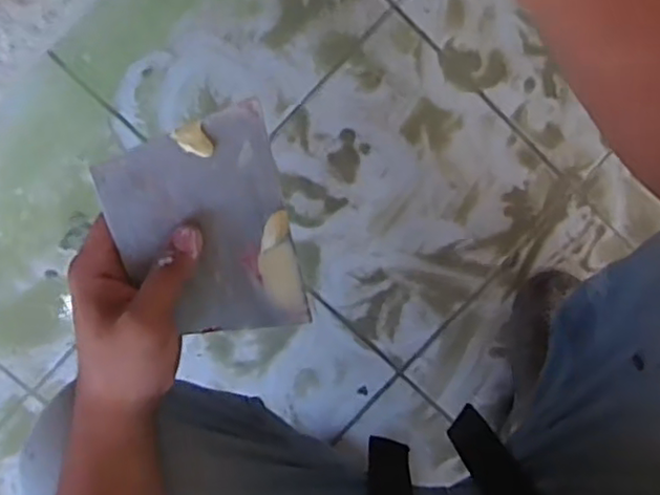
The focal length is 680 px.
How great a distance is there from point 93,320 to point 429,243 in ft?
1.606

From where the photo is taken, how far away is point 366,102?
30.56 inches

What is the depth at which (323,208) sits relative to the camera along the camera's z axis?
789 mm

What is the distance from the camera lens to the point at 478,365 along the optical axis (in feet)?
2.701

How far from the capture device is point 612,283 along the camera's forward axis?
0.442 m

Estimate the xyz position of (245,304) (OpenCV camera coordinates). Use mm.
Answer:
(-52, 35, 423)

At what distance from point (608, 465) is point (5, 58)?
1.402 ft

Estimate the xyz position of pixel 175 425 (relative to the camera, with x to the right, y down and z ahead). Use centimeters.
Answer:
(-10.8, 12.5, 48.7)

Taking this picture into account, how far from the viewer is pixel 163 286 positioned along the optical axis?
38.6 centimetres

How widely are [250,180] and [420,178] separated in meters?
0.426

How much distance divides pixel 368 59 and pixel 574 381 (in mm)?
453

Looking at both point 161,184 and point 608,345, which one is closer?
point 161,184

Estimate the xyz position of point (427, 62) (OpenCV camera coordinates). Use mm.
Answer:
(111, -211, 773)

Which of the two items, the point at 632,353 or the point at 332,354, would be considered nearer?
the point at 632,353

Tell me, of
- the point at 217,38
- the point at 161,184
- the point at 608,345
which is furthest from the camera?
the point at 217,38

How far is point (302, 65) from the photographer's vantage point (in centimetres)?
76.7

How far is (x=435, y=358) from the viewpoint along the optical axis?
81.8 centimetres

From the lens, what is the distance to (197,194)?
394mm

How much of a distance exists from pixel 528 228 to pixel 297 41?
0.344m

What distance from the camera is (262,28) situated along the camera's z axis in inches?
29.81

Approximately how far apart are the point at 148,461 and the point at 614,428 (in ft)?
0.947

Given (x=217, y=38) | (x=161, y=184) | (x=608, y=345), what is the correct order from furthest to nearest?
(x=217, y=38), (x=608, y=345), (x=161, y=184)

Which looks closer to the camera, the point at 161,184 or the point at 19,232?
the point at 161,184
